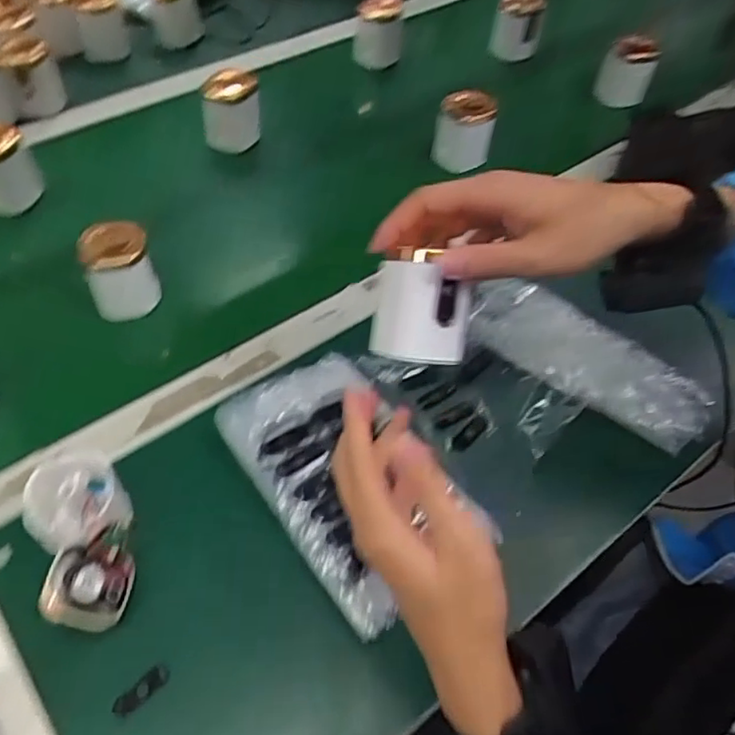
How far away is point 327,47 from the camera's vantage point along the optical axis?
0.949 metres

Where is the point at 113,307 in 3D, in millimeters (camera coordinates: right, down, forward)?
(-238, -56, 598)

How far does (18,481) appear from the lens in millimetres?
502

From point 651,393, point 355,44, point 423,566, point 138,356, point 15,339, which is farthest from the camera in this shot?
point 355,44

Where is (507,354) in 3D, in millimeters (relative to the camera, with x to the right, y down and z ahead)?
(128, -12, 588)

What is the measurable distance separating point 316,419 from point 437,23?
2.568ft

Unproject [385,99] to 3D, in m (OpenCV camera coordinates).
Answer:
(0.025, -0.375, 0.900)

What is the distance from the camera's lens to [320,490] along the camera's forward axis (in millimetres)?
483

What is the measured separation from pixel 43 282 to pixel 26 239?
0.053 metres

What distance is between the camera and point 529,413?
21.88 inches

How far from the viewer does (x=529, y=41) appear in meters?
0.911

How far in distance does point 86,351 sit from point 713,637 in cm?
74.9

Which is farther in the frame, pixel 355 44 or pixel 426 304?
pixel 355 44

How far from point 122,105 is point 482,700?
821 millimetres

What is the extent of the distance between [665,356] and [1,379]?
70.1cm

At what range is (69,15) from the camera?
0.832 m

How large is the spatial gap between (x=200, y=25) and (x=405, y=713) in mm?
982

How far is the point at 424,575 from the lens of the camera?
0.350m

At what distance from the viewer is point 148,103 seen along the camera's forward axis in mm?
855

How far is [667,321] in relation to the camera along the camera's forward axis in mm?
565

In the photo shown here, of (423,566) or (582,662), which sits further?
(582,662)

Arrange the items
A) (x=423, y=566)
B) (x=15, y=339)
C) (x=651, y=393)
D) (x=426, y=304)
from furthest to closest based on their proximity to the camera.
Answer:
(x=15, y=339)
(x=651, y=393)
(x=426, y=304)
(x=423, y=566)

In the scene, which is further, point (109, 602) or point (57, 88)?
point (57, 88)
